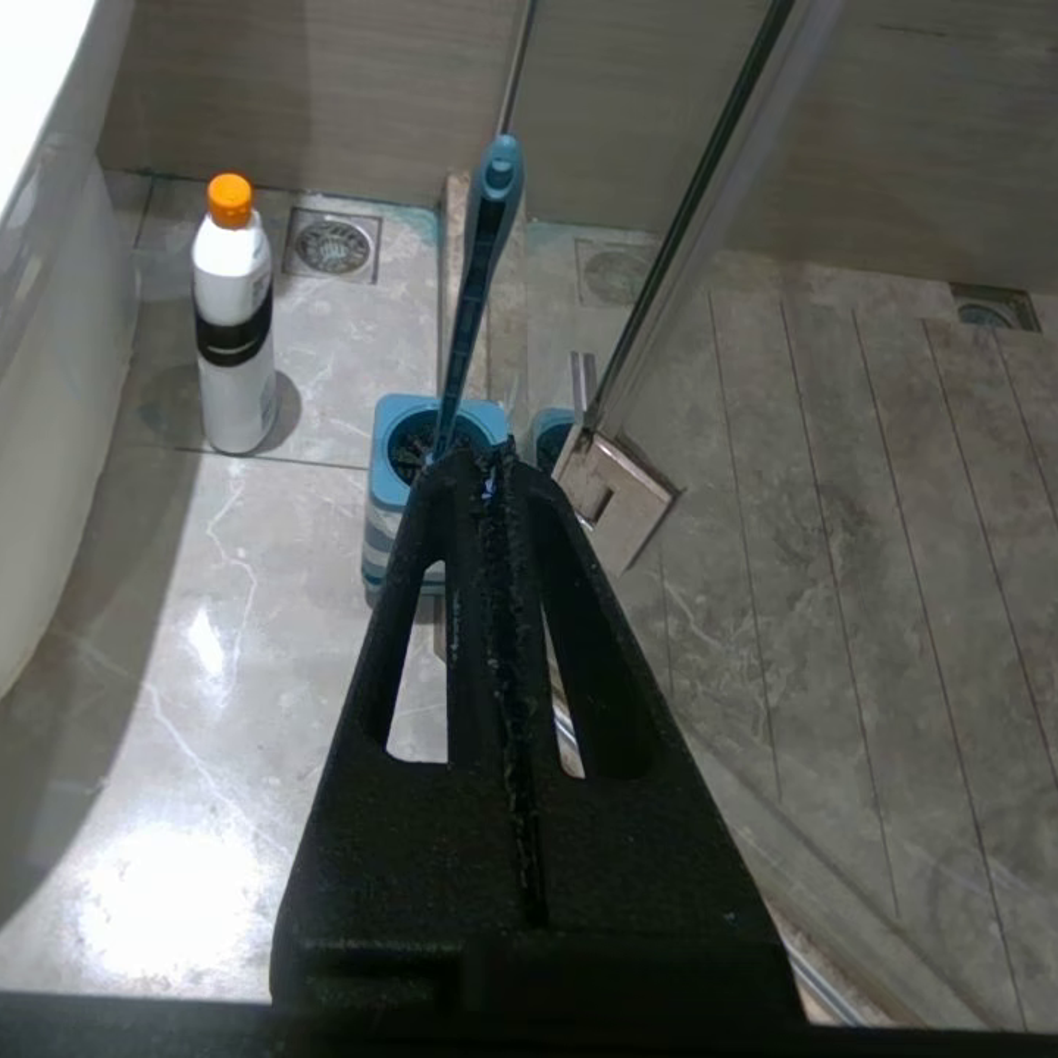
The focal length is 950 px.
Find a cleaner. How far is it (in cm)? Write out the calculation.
Position in the image: (232, 315)
Opposite edges: (194, 313), (272, 312)
Apparent size = √((272 − 194)² + (313 − 312)²) = 78 px
Actual size ≈ 6.2 cm
Distance = focal length × actual size / apparent size = 950 × 6.2 / 78 = 75.5 cm
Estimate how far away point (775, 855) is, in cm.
71.9
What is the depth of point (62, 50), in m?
0.521
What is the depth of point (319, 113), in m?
0.954
